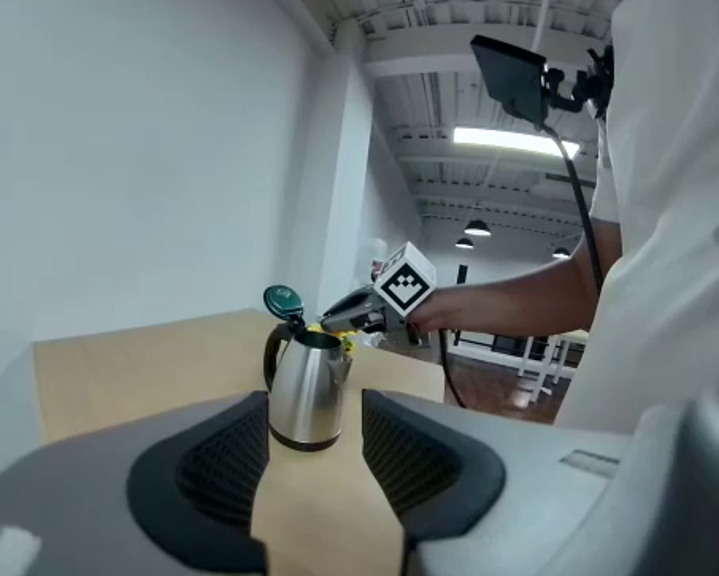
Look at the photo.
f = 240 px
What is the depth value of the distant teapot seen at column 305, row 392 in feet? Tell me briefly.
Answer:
The depth is 1.3 ft.
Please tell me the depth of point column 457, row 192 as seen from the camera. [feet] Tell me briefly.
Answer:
Estimated at 15.6 ft.
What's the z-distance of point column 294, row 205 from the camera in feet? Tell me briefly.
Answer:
It's 4.7 ft away.
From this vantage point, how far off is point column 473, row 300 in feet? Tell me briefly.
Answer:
Point column 473, row 300 sits about 1.1 ft away.
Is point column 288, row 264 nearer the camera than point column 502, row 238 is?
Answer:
Yes
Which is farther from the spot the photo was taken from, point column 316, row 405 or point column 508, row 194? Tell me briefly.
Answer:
Farther: point column 508, row 194
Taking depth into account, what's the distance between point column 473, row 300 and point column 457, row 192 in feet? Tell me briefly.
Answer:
approx 17.0 ft
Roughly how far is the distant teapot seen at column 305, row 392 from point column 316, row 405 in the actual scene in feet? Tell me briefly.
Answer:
My estimate is 0.1 ft.
